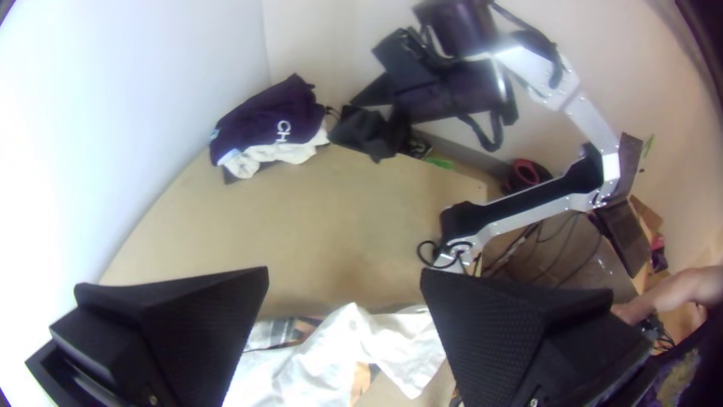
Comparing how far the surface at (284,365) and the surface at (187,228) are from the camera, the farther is the surface at (187,228).
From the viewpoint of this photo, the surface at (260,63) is 87.7 cm away.
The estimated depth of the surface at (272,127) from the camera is 52.9 cm.
